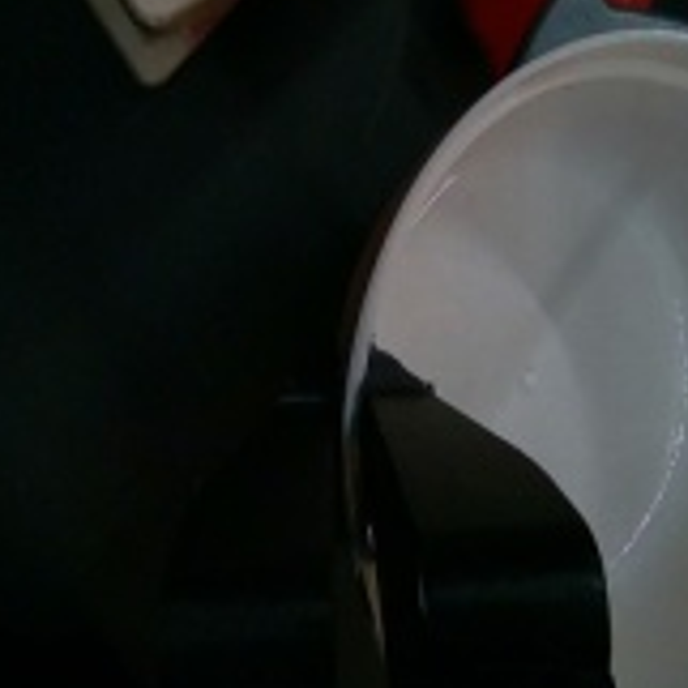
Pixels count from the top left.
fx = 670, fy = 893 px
From the camera, how far is the surface at 202,626 (m)? 0.073m
camera to the surface at 254,344 distance pls
(Unit: m) 0.202m
Taking depth into account, what's the distance between the surface at 23,485 and the surface at 44,566 (m)? 0.020m
Distance of the surface at 23,485 from the lens (m)? 0.190m
How far away does the surface at 74,540 sit from the point where this was shot (m)? 0.197m
